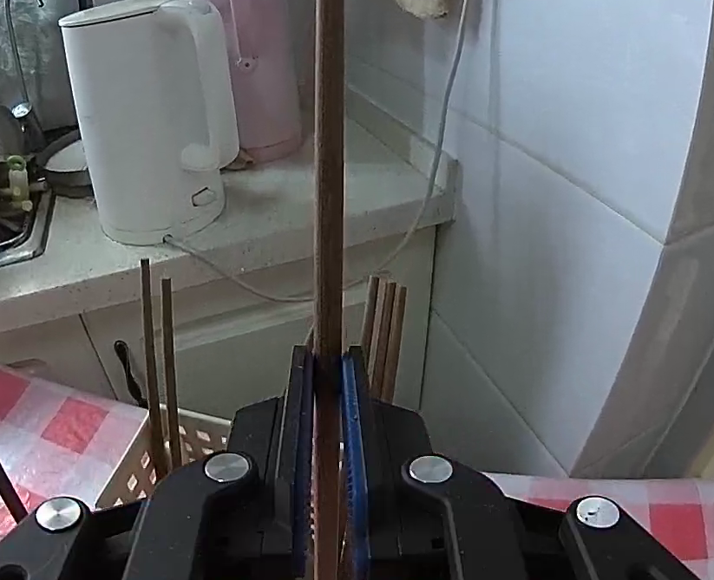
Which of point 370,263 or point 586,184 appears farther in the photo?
point 370,263

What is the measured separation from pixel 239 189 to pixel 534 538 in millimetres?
617

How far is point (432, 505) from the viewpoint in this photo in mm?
78

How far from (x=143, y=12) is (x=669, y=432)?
79.3 centimetres

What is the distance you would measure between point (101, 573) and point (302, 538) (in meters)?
0.031

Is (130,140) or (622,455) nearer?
(130,140)

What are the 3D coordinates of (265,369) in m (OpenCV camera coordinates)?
(-0.122, 0.108, 0.709)

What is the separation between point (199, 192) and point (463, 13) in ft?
1.092

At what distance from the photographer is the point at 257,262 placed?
1.879ft

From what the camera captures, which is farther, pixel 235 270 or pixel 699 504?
pixel 235 270

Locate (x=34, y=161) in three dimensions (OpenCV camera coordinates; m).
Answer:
(-0.451, -0.171, 0.636)

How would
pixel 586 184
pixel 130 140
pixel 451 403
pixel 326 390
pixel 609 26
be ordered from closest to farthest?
pixel 326 390, pixel 609 26, pixel 586 184, pixel 130 140, pixel 451 403

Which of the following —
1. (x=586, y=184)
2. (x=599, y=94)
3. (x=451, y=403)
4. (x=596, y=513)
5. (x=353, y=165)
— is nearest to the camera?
(x=596, y=513)

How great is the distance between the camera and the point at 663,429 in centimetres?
61.0

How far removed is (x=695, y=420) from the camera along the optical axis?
582 mm

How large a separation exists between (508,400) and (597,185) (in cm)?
31.6

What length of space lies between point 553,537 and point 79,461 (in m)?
0.480

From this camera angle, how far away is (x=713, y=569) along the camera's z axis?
1.087ft

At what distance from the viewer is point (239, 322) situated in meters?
0.657

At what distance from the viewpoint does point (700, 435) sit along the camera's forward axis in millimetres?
581

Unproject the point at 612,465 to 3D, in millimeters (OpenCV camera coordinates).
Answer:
(318, 224, 591)

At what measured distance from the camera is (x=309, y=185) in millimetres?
650

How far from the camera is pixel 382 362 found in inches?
10.76
